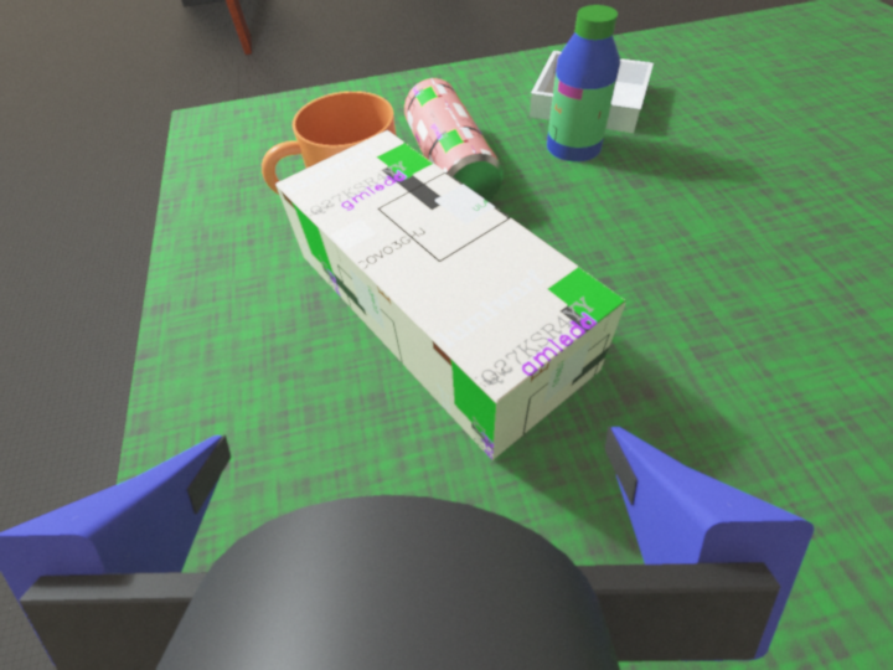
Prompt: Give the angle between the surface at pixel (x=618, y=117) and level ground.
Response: 90°

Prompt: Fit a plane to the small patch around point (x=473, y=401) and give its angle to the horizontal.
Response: 90°

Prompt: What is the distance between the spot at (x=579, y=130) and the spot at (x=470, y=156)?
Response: 11.8 centimeters

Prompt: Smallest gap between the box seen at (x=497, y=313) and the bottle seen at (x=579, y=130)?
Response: 15.1 centimeters

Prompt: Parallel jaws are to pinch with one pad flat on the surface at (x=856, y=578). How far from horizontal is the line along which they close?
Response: 90°

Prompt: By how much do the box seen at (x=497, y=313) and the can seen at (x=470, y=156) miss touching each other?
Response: 2.1 centimeters

